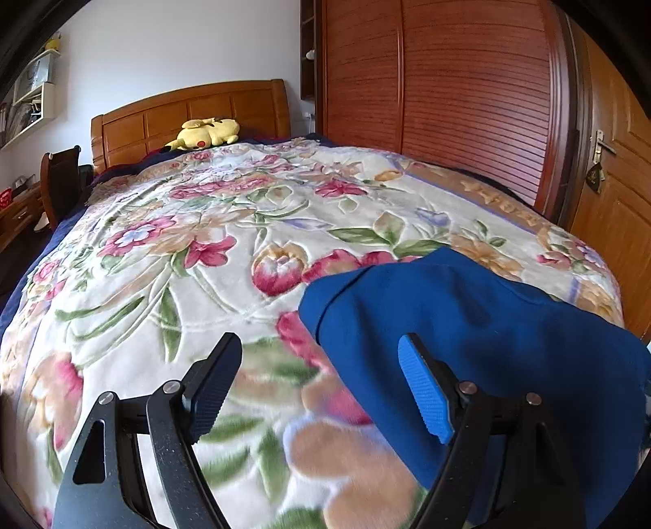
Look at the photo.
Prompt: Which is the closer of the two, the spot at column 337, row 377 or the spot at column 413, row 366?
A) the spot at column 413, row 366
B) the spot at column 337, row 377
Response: A

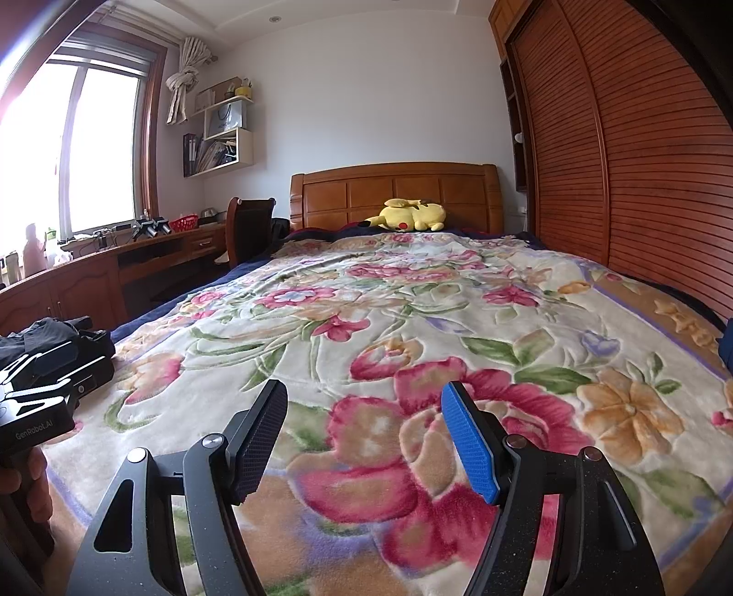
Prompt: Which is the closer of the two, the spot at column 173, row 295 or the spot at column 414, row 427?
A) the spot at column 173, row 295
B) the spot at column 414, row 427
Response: B

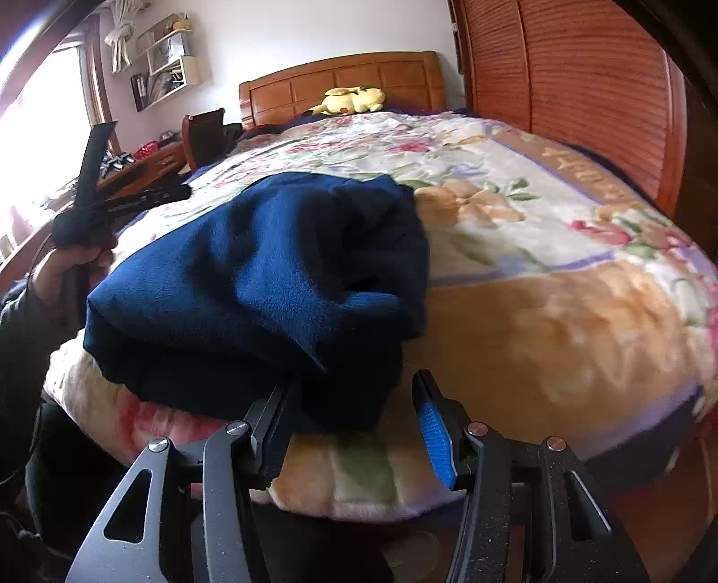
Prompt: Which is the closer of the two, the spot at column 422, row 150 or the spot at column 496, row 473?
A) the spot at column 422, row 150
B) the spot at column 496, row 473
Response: B

